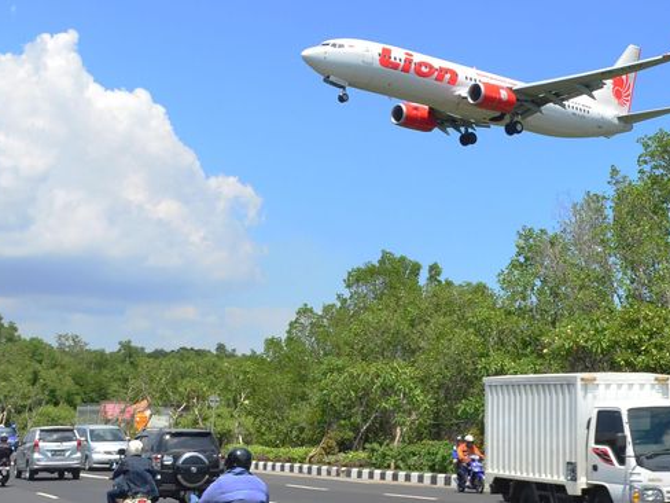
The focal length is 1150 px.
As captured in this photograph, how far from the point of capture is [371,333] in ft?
145

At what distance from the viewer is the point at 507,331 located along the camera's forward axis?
34.7 m

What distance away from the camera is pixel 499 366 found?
3338cm

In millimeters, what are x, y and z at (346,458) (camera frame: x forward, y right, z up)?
(37602, 380, -6745)

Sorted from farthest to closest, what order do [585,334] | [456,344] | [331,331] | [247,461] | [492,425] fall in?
[331,331]
[456,344]
[585,334]
[492,425]
[247,461]

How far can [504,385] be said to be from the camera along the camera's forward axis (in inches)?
662

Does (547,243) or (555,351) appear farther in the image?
(547,243)

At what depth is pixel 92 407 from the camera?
237 ft

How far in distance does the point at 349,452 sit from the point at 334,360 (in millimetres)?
3970

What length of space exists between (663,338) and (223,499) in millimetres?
22873

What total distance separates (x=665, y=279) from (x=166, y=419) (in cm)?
3338

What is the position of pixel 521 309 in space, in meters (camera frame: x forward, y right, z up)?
(35.83, 5.77, -1.81)

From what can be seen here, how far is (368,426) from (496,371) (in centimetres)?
904

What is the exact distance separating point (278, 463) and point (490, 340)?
8.95m

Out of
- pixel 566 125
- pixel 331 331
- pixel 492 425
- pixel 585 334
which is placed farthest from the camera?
pixel 331 331

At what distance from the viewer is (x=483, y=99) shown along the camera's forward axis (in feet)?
121

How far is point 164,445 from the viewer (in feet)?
64.5

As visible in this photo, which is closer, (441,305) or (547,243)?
(547,243)

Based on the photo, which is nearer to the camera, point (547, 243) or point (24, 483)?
point (24, 483)

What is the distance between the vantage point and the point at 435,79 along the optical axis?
36.7 meters

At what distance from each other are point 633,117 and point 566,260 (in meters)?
11.2

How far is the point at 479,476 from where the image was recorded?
25200mm

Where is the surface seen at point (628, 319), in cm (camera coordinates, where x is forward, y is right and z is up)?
(2905, 737, -171)
